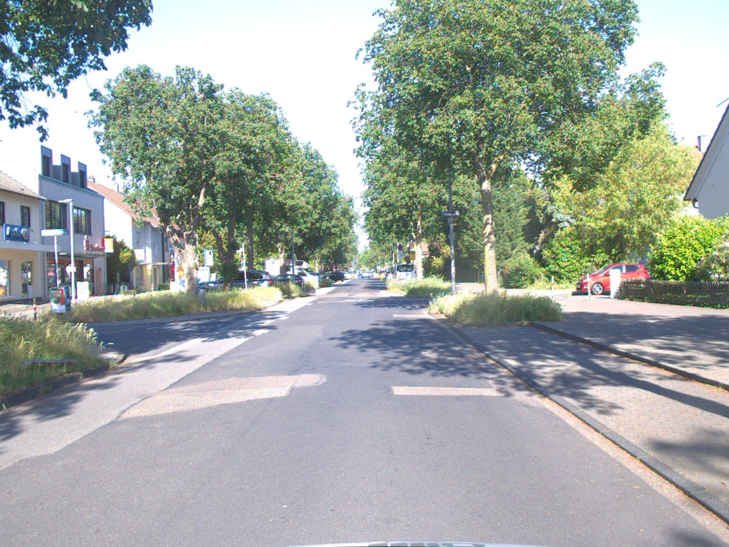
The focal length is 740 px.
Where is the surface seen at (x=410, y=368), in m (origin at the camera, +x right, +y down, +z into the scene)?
(0.73, 1.43, 11.52)

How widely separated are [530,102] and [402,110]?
156 inches

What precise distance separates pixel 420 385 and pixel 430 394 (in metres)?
0.77

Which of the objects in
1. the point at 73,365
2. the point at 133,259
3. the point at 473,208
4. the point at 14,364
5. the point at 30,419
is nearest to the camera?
the point at 30,419

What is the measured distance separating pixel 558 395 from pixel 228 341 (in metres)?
10.0

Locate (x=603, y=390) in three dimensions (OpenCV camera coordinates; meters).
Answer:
(2.99, 1.40, 9.13)

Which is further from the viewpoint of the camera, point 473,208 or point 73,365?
point 473,208

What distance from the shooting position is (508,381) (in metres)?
10.4

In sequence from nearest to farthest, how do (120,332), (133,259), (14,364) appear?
(14,364), (120,332), (133,259)

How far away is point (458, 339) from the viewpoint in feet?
53.9

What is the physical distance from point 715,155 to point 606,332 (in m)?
13.4

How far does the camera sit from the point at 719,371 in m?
9.44

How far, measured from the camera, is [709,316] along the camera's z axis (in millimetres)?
16845

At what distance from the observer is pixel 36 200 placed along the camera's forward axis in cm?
4584

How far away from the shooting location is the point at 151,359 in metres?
14.8

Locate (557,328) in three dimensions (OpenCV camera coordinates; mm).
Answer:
(4370, 1181, 16513)

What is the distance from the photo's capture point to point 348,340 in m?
16.2

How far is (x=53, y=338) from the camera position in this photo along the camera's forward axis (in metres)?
13.3

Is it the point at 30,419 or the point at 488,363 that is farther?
the point at 488,363

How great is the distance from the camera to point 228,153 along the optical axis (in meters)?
32.1

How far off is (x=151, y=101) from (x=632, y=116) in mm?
22472

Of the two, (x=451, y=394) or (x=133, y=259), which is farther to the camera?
(x=133, y=259)

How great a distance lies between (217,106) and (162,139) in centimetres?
714
